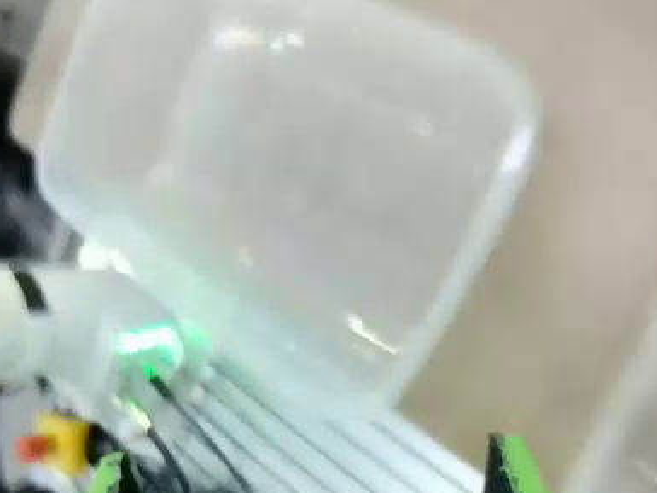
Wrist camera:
distance from the surface at x=550, y=195 to the surface at x=589, y=239:
3.6 centimeters
distance from the surface at x=128, y=120 to the surface at x=587, y=132:
38.0 centimeters
distance from the surface at x=220, y=137 to the surface at x=603, y=168:
28.9 centimeters
range to the surface at x=41, y=330:
53.7 centimeters
the surface at x=589, y=239/the surface at x=128, y=120 closer to camera:
the surface at x=589, y=239
lens-to-surface at x=587, y=132 distance:
35.0 centimeters
